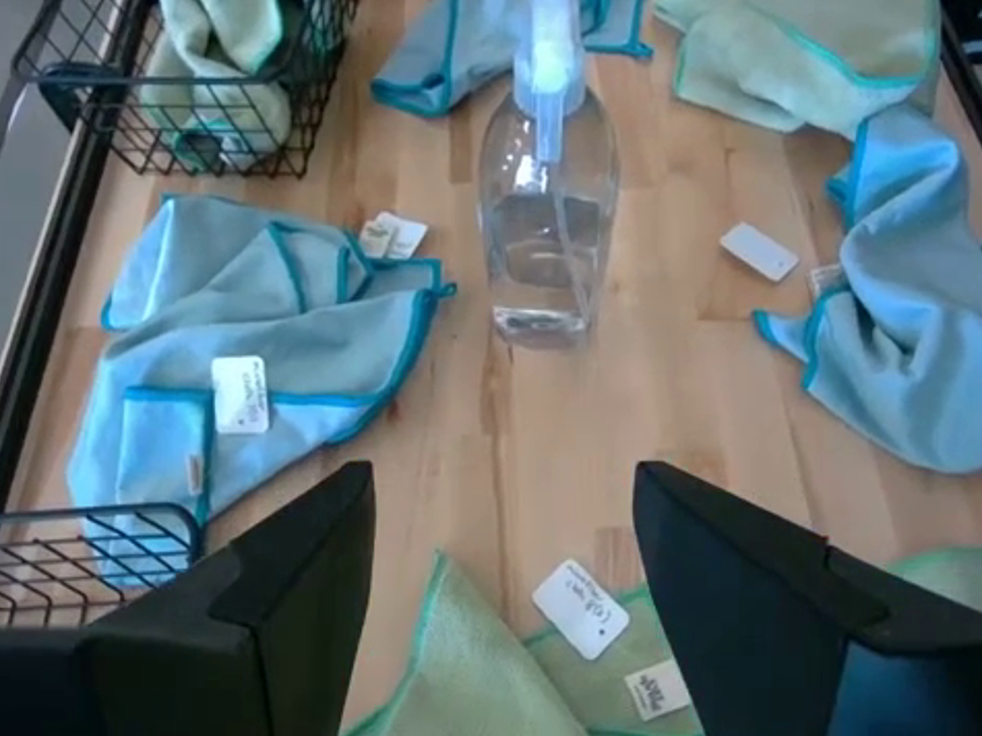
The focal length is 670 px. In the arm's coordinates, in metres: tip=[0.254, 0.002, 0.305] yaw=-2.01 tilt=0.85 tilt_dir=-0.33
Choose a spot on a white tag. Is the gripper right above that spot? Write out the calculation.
White tag: pixel (571, 600)
Where the gripper would land: (530, 659)
Gap right in the picture ≈ 0.026 m
Gap up in the picture ≈ 0.033 m
Picture right, in the arm's axes = (cos(yaw), sin(yaw)) = (cos(-2.01), sin(-2.01)) = (-0.425, -0.905)
Picture up, in the arm's axes = (-sin(yaw), cos(yaw)) = (0.905, -0.425)
Move = gap right × picture right + gap up × picture up = 0.026 × (-0.425, -0.905) + 0.033 × (0.905, -0.425) = (0.019, -0.038) m
Target = tip + move = (0.254, 0.002) + (0.019, -0.038) = (0.273, -0.036) m
Length of the move = √(0.019² + (-0.038)²) = 0.042 m
Lined up (within 0.02 m)? 0.042 ≥ 0.02, so no
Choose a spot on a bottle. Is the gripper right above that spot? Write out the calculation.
Bottle: pixel (561, 137)
Where the gripper would land: (530, 659)
Gap right in the picture ≈ 0.026 m
Gap up in the picture ≈ 0.187 m
Picture right, in the arm's axes = (cos(yaw), sin(yaw)) = (cos(-2.01), sin(-2.01)) = (-0.425, -0.905)
Picture up, in the arm's axes = (-sin(yaw), cos(yaw)) = (0.905, -0.425)
Move = gap right × picture right + gap up × picture up = 0.026 × (-0.425, -0.905) + 0.187 × (0.905, -0.425) = (0.158, -0.103) m
Target = tip + move = (0.254, 0.002) + (0.158, -0.103) = (0.412, -0.101) m
Length of the move = √(0.158² + (-0.103)²) = 0.189 m
Lined up (within 0.02 m)? 0.189 ≥ 0.02, so no
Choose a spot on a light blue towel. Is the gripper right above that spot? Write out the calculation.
Light blue towel: pixel (249, 282)
Where the gripper would land: (530, 659)
Gap right in the picture ≈ -0.191 m
Gap up in the picture ≈ 0.256 m
Picture right, in the arm's axes = (cos(yaw), sin(yaw)) = (cos(-2.01), sin(-2.01)) = (-0.425, -0.905)
Picture up, in the arm's axes = (-sin(yaw), cos(yaw)) = (0.905, -0.425)
Move = gap right × picture right + gap up × picture up = -0.191 × (-0.425, -0.905) + 0.256 × (0.905, -0.425) = (0.313, 0.064) m
Target = tip + move = (0.254, 0.002) + (0.313, 0.064) = (0.567, 0.066) m
Length of the move = √(0.313² + 0.064²) = 0.319 m
Lined up (within 0.02 m)? 0.319 ≥ 0.02, so no
